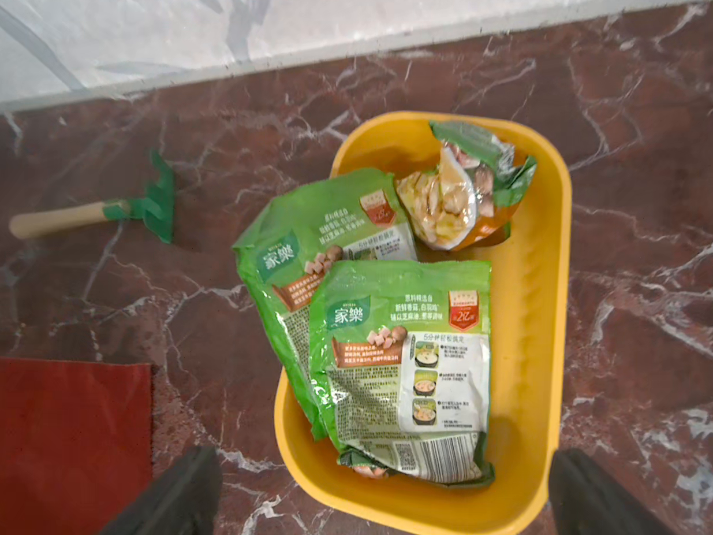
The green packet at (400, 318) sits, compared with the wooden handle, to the right in the photo.
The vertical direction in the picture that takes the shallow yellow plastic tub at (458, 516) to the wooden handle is up.
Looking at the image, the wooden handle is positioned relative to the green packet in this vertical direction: up.
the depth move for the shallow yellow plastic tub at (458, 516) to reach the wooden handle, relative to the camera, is farther
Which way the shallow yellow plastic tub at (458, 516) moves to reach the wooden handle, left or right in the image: left.
